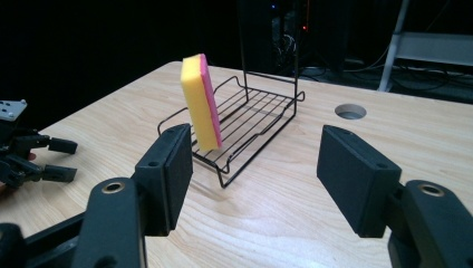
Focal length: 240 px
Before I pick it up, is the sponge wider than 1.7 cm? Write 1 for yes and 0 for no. 1
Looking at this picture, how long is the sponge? 12.2 cm
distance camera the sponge 26.8 cm
